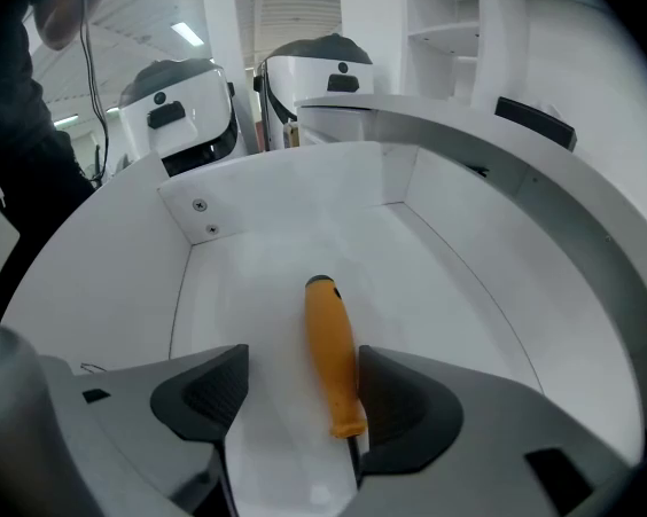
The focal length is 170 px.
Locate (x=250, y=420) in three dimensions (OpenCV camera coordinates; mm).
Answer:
(-43, 102, 78)

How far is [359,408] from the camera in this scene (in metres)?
0.097

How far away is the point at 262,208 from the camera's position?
177mm

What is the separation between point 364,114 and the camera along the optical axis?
165 millimetres

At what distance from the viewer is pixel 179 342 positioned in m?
0.105

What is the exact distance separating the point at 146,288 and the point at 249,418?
0.120 m

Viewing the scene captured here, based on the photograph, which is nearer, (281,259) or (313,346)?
(313,346)

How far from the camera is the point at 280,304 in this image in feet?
0.437

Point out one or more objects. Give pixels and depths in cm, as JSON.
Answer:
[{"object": "orange handle", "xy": [330, 357], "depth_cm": 9.1}]

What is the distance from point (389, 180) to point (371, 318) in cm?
16.6

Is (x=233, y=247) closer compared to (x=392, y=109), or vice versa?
(x=392, y=109)

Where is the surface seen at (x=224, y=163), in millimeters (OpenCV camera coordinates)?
(-93, -93, 139)

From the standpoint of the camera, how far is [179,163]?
0.559 metres

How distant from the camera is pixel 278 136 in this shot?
0.796 metres

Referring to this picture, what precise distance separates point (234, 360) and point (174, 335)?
0.288ft

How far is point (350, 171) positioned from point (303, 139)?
1.198 ft

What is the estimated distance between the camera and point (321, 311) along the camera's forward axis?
0.335 ft
